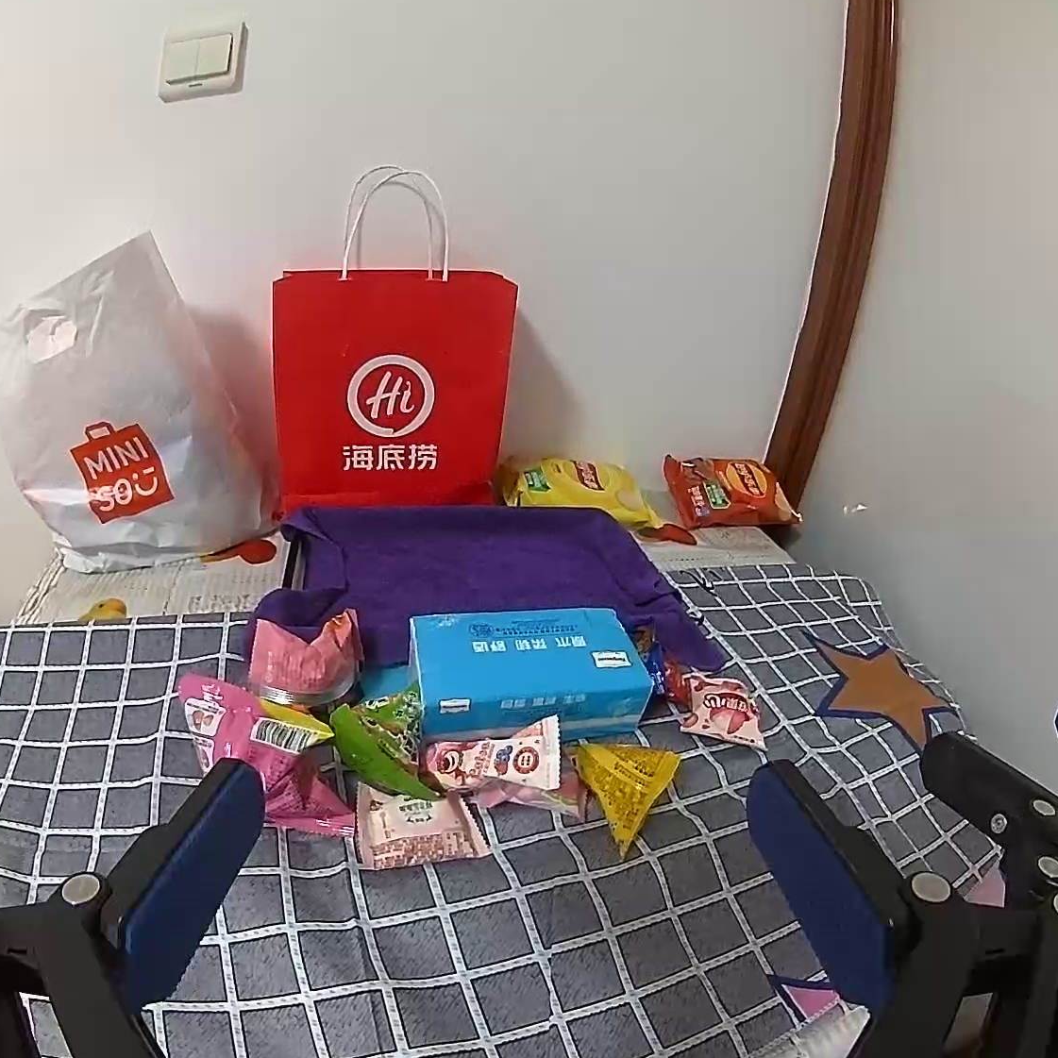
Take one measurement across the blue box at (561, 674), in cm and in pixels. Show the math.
True span ~ 15.6 cm
Opposite edges: (413, 681), (646, 670)
Span in the image = sqrt((646 - 413)**2 + (681 - 670)**2) = 233 px
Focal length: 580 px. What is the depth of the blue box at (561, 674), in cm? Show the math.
Distance = focal length * true span / span in the image = 580 * 15.6 / 233 = 38.8 cm
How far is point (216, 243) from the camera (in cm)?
46.4
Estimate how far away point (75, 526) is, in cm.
45.9
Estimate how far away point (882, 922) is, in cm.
5.8
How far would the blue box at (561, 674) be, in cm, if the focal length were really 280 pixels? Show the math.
Distance = focal length * true span / span in the image = 280 * 15.6 / 233 = 18.7 cm
